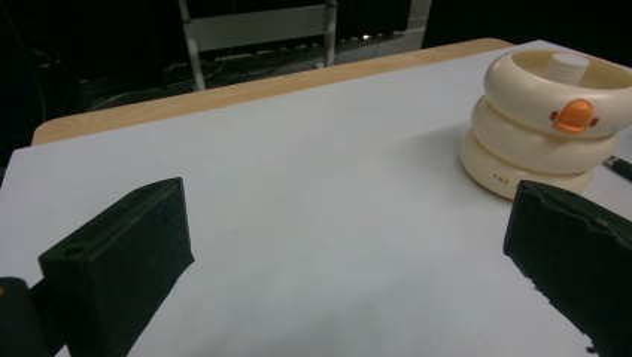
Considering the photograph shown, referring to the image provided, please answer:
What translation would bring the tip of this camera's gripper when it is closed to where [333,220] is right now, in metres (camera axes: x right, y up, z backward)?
(0.003, -0.024, -0.134)

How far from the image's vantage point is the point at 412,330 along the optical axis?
184mm

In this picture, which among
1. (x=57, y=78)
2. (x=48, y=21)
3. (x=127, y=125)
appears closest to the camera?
(x=127, y=125)

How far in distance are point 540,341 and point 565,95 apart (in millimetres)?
150

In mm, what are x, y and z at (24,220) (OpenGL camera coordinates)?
(-219, -31, -241)

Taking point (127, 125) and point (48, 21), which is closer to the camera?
point (127, 125)

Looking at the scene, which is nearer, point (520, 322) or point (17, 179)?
point (520, 322)

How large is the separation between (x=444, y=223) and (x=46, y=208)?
1.015 feet

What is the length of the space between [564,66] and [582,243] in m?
0.241

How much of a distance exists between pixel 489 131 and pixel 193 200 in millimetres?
240

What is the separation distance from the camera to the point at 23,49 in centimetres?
101.5

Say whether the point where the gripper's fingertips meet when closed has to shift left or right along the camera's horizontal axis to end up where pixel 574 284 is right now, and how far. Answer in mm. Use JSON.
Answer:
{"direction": "right", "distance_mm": 46}

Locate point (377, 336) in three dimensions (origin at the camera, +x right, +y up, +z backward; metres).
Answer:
(0.035, -0.089, -0.181)

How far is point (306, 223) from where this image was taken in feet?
0.802

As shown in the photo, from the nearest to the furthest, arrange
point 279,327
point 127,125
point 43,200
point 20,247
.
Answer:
point 279,327, point 20,247, point 43,200, point 127,125

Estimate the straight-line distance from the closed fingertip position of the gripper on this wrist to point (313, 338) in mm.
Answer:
106

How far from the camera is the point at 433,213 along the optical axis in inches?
10.03

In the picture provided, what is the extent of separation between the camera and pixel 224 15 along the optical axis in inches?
62.32

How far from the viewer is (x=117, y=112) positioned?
1.337ft

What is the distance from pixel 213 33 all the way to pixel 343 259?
1653 mm

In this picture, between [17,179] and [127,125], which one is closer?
[17,179]

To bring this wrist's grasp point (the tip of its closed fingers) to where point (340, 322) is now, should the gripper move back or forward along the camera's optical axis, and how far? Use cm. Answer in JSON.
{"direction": "forward", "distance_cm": 7.4}

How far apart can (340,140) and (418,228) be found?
0.127 meters

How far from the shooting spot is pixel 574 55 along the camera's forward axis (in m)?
0.252

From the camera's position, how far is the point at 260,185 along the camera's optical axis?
27.7 centimetres

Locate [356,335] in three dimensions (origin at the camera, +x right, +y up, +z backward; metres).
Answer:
(0.023, -0.088, -0.182)

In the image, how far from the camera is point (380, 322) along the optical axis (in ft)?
0.616
